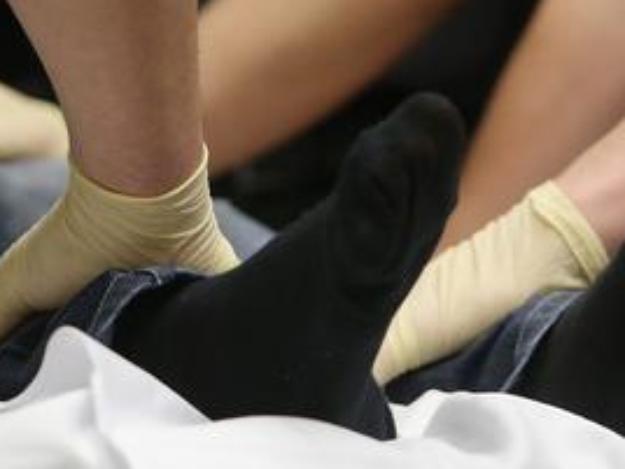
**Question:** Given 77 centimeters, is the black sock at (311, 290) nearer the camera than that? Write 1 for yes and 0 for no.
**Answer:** 0

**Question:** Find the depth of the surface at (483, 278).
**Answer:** About 212.4 centimeters

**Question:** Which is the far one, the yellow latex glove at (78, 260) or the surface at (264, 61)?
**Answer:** The surface at (264, 61)

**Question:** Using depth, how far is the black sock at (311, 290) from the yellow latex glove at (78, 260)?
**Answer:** About 21.4 centimeters

